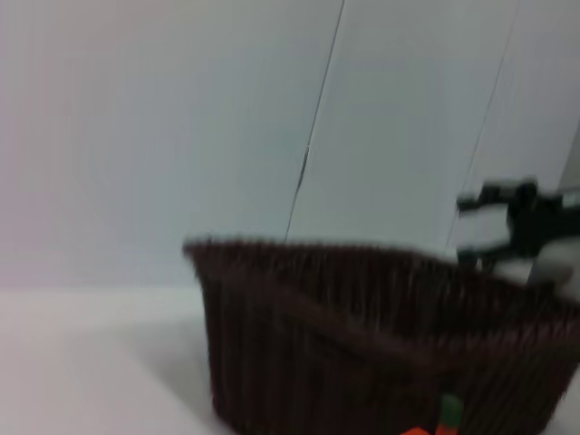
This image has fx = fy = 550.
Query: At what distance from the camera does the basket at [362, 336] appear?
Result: 33.8 centimeters.
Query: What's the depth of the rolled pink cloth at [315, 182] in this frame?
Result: Not in frame.
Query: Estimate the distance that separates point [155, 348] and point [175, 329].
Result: 5.6 centimeters.
